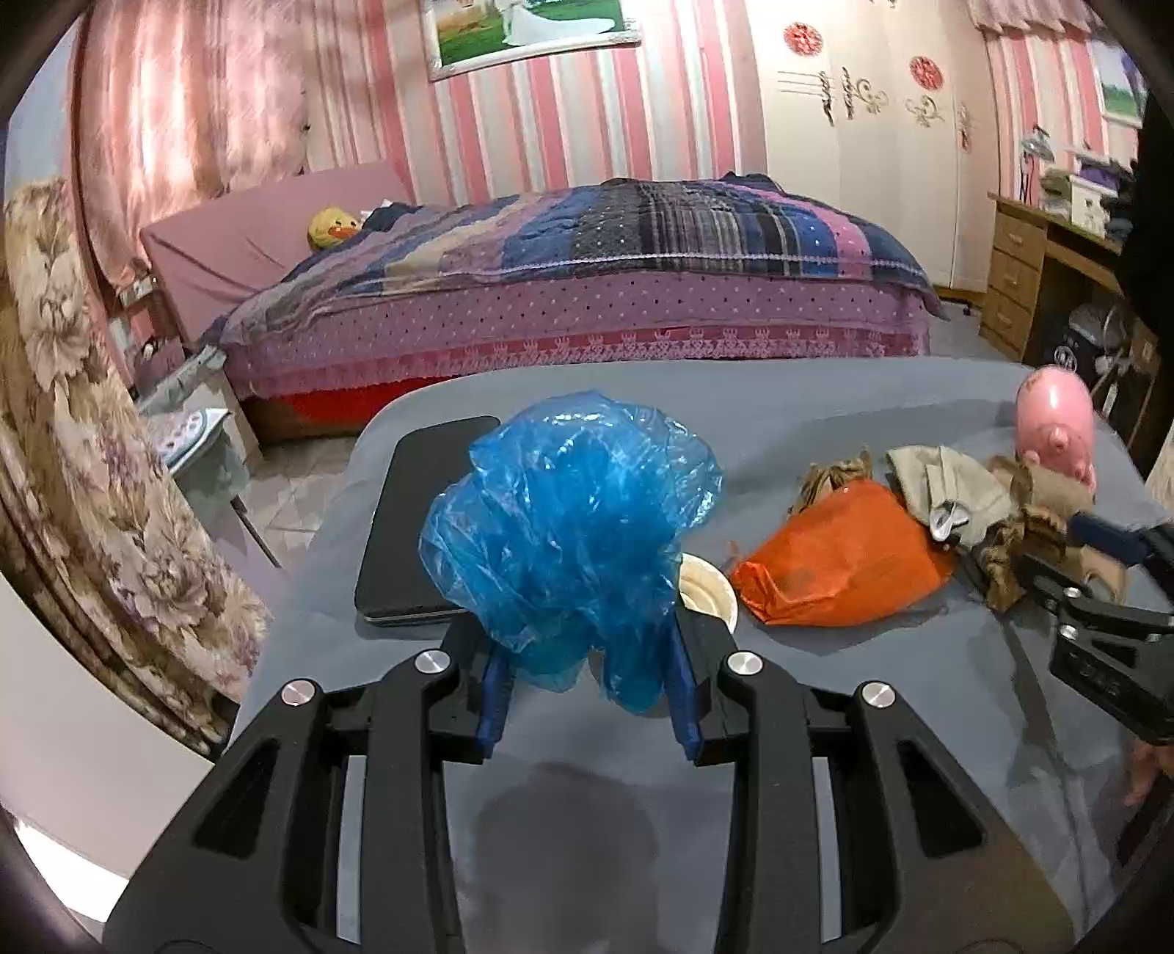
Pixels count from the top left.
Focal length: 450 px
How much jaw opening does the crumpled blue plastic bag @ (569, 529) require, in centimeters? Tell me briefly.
Edge to edge, the crumpled blue plastic bag @ (569, 529) spans 5.2 cm.

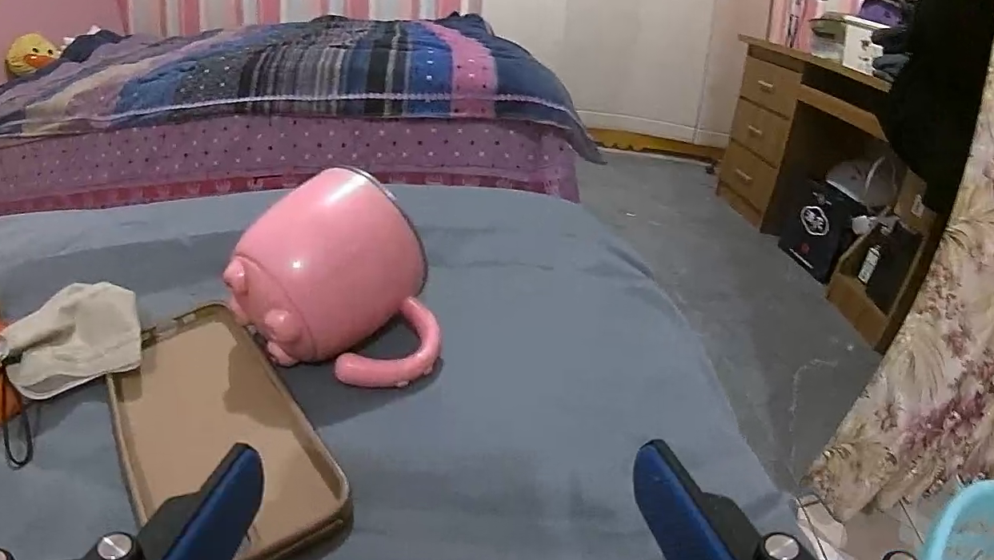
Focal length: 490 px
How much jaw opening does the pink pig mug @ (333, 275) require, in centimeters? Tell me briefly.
Edge to edge, the pink pig mug @ (333, 275) spans 8.2 cm.

